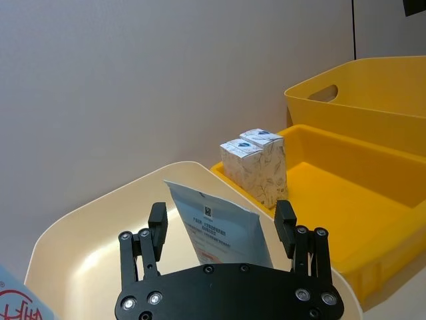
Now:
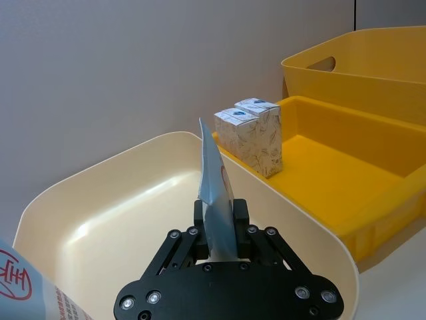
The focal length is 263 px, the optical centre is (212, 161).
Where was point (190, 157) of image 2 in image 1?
[197, 185]
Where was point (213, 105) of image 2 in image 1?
[219, 135]
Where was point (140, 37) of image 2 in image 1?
[149, 74]
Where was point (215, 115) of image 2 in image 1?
[221, 146]
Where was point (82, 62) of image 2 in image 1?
[94, 99]
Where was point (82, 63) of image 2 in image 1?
[95, 100]
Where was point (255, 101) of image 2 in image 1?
[259, 132]
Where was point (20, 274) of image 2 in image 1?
[33, 314]
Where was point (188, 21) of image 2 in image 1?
[193, 57]
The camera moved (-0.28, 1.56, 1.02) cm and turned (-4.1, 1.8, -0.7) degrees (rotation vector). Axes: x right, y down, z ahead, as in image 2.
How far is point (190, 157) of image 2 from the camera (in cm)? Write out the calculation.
In image 1: (197, 185)
Lens distortion: small
Corrected for the turn = (197, 185) rotated by (4.1, -1.8, 0.7) degrees = (189, 166)
Disparity in y = 166 - 157 = 9 px, too small to triangulate
Depth ≈ 41.8 cm
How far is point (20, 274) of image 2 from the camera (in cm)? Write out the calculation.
In image 1: (33, 314)
Lens distortion: small
Corrected for the turn = (33, 314) rotated by (4.1, -1.8, 0.7) degrees = (26, 291)
Disparity in y = 291 - 274 = 17 px
Pixels from centre = 291 - 161 = 130 px
Depth = (focal length × move down - pixels from centre × move ahead) / disparity = (263 × 1.56 - 130 × 1.02) / 17 = (410.28 - 132.6) / 17 = 277.68 / 17 = 16.3 cm
